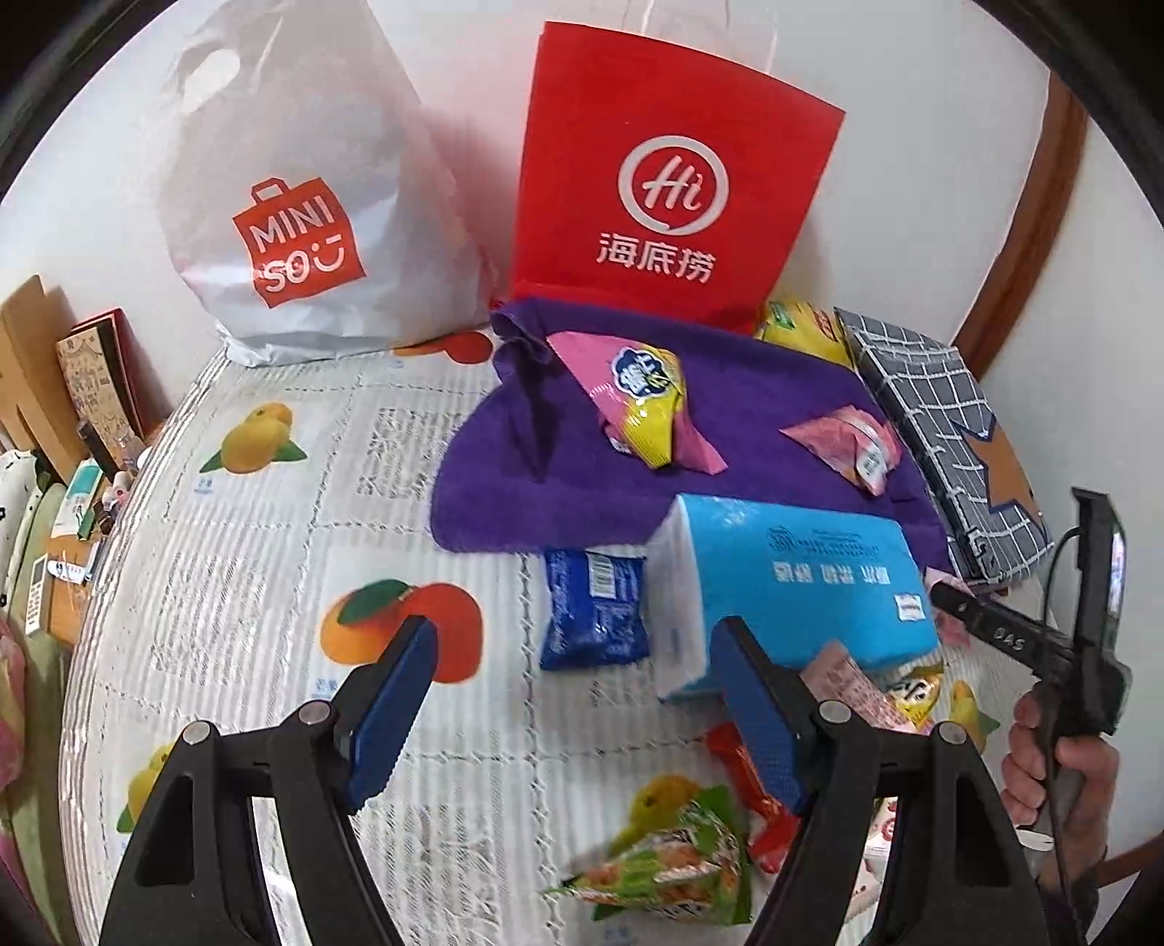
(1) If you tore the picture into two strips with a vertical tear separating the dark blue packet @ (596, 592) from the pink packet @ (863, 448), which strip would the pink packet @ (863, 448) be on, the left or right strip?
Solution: right
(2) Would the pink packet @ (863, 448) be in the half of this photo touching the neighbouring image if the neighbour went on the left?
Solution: no
